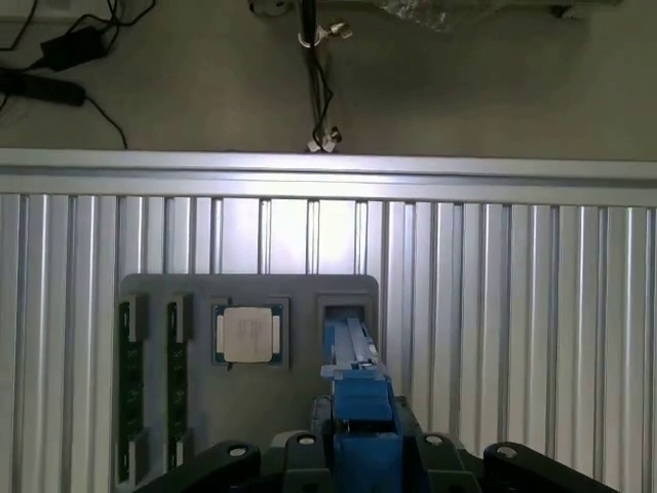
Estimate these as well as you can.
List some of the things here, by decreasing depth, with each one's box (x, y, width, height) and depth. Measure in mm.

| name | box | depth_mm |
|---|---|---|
| black power adapter | [31, 27, 77, 45] | 1180 |
| gray plastic tray | [118, 274, 260, 215] | 320 |
| green RAM stick | [117, 298, 27, 184] | 305 |
| green RAM stick | [166, 295, 26, 175] | 298 |

